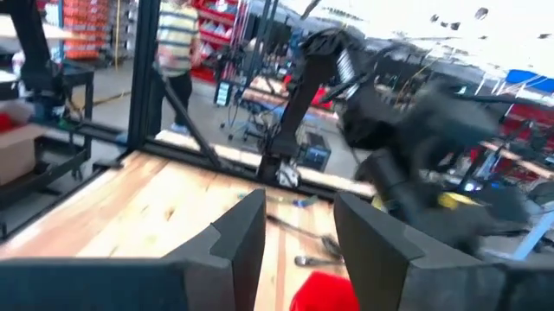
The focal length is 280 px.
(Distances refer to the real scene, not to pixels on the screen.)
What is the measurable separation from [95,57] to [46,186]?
3719mm

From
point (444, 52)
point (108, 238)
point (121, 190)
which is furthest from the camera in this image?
point (444, 52)

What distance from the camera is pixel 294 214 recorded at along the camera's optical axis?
672 mm

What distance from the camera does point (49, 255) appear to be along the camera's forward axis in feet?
1.336

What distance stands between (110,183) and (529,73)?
5.198 m

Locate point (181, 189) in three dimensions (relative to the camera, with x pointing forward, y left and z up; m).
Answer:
(0.645, 0.213, -0.081)

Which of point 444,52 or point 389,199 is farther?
point 444,52

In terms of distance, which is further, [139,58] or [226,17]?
[226,17]

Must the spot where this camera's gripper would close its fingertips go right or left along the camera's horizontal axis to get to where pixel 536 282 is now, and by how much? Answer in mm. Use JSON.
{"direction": "right", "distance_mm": 22}

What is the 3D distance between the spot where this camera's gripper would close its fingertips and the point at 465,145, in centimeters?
23.9

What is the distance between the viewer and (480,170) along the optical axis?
11.016 feet

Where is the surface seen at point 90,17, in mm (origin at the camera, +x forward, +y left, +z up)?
(4358, 2868, 2129)

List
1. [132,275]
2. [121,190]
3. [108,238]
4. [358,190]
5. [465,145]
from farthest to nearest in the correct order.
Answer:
[358,190] > [121,190] > [108,238] > [465,145] > [132,275]

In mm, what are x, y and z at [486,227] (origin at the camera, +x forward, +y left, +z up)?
(257, -194, -68)

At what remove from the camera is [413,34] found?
203.89 inches

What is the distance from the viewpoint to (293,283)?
0.479 meters

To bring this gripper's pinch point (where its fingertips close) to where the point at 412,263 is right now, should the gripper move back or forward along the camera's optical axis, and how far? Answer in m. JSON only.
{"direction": "back", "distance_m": 0.051}

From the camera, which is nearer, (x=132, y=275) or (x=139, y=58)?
(x=132, y=275)

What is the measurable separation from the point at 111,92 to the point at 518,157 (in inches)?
186.77

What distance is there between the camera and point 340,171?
10.701ft

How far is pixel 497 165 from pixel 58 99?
4.032 meters

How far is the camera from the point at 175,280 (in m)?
0.034

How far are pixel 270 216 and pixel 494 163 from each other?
3639mm

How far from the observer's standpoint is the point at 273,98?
2.245 meters

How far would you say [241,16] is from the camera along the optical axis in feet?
13.288

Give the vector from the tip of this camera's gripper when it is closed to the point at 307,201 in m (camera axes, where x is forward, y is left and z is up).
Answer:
(0.618, -0.075, -0.104)

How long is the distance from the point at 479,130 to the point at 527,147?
3482 mm
